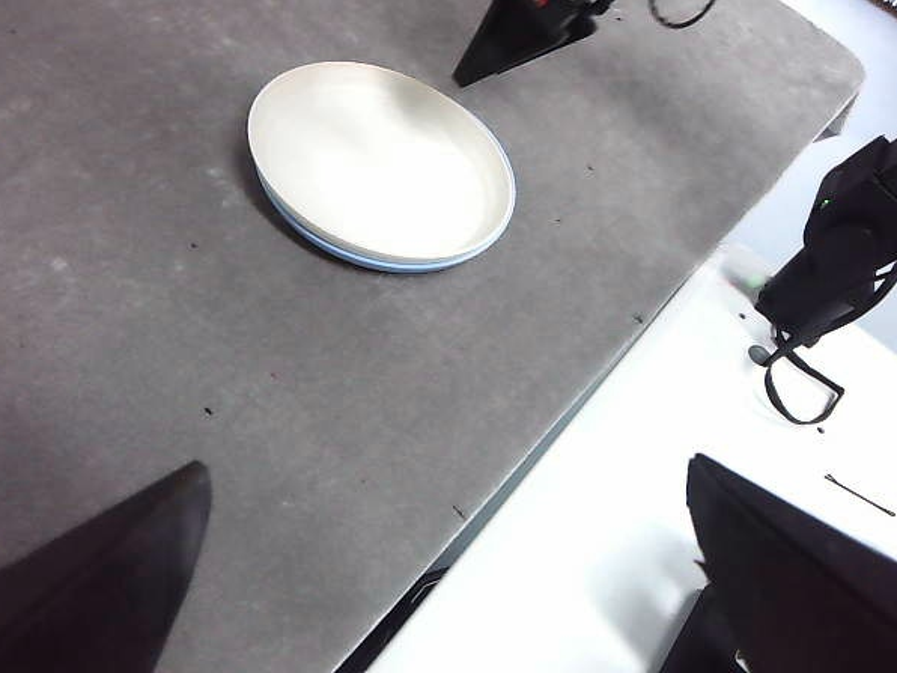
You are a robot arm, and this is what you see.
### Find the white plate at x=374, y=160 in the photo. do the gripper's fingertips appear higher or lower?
lower

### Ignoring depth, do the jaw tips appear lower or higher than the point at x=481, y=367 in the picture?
lower

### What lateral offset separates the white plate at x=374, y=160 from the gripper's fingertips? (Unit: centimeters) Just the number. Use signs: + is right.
-6.2

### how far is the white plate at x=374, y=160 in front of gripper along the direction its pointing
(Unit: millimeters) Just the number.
440

